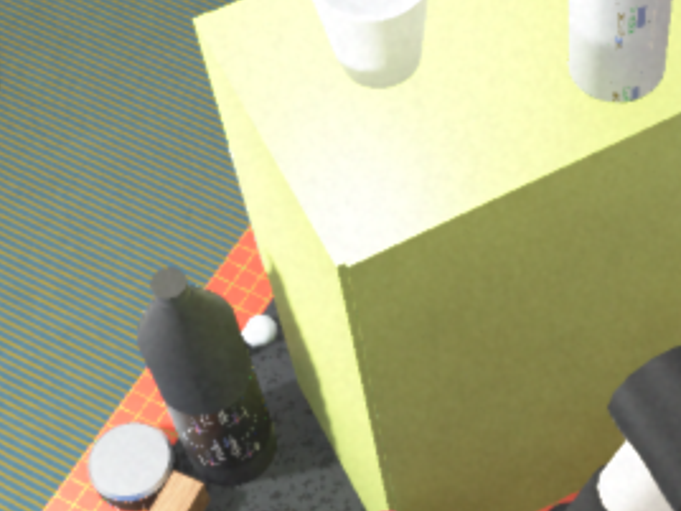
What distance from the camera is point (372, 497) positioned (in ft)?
4.685

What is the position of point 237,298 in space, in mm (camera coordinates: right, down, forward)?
(-107, 46, 1674)

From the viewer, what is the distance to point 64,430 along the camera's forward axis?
2.370m

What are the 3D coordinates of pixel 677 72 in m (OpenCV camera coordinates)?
(0.229, -0.125, 1.078)

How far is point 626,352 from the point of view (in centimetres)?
131.6

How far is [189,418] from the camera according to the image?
143.5 centimetres

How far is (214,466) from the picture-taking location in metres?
1.519

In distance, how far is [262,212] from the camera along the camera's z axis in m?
1.259

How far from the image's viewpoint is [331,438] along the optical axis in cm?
153.9

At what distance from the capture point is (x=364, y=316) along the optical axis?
1.080 m

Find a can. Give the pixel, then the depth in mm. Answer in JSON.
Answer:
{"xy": [621, 3], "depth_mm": 982}

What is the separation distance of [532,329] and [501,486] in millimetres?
262
